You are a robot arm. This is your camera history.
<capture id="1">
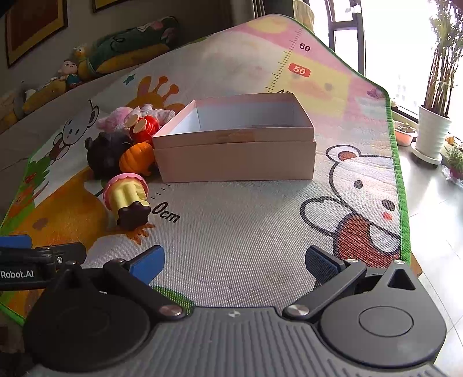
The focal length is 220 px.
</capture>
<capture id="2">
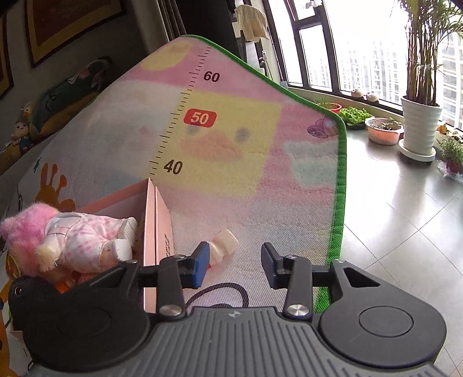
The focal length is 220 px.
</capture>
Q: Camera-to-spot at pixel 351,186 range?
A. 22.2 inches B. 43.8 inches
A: B
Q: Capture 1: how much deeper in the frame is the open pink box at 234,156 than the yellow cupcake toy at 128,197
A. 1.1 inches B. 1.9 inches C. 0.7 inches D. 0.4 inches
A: B
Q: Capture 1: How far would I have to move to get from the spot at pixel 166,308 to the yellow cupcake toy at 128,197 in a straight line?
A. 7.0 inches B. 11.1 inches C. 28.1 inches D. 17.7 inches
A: A
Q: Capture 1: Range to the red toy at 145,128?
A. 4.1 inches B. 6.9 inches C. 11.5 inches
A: C
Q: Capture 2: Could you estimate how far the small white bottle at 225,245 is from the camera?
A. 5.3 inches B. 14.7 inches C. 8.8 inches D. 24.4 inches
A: C
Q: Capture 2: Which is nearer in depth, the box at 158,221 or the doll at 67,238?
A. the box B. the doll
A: B
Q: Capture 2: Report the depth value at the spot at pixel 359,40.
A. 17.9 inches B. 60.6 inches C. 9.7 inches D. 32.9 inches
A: B
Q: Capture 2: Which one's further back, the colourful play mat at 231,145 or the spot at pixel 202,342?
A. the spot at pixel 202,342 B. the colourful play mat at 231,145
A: B
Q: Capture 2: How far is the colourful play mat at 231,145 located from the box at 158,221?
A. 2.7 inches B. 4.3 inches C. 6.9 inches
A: C
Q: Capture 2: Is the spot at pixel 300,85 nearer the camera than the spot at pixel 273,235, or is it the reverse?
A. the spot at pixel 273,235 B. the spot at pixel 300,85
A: A
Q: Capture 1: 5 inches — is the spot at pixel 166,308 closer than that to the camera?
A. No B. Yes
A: B
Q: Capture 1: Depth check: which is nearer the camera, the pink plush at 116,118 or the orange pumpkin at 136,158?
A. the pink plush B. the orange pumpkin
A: B
